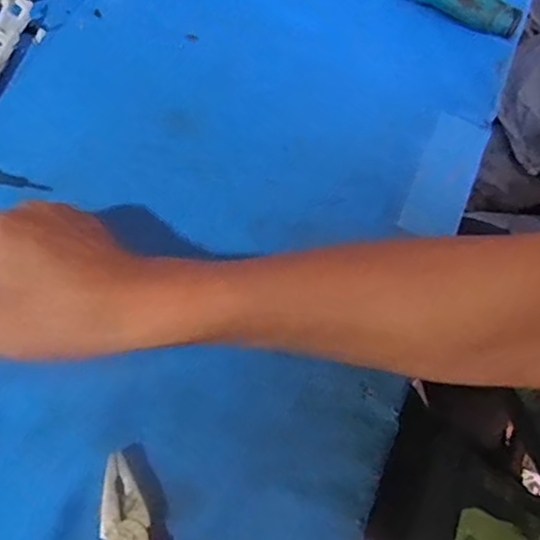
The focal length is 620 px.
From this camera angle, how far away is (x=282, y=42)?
0.49 metres

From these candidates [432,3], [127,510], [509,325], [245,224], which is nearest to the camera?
[509,325]

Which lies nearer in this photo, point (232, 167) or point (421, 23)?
point (232, 167)

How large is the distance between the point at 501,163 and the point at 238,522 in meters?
0.88

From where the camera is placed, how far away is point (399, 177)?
18.22 inches

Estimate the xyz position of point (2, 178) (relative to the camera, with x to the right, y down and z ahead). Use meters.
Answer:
(-0.187, -0.064, 0.427)

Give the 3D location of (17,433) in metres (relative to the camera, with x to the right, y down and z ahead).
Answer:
(-0.149, 0.095, 0.377)

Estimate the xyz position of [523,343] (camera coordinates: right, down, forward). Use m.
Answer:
(0.123, 0.035, 0.306)

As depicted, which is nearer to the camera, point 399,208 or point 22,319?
point 22,319

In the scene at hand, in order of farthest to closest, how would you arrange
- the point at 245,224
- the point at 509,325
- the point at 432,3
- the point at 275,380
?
1. the point at 432,3
2. the point at 245,224
3. the point at 275,380
4. the point at 509,325

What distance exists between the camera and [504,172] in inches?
42.16

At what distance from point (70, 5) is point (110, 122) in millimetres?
118

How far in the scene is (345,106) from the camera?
1.578 ft

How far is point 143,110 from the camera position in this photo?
466 millimetres

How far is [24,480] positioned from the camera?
0.37 m

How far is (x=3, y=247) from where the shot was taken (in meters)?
0.32

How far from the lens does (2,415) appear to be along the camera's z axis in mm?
380

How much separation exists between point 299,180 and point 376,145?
0.229ft

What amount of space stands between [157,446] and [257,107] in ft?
0.84

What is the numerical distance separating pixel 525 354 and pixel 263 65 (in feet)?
0.98

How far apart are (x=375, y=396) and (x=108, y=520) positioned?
0.17 m

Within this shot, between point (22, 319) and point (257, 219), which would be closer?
point (22, 319)

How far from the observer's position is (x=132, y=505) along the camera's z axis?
0.35 metres
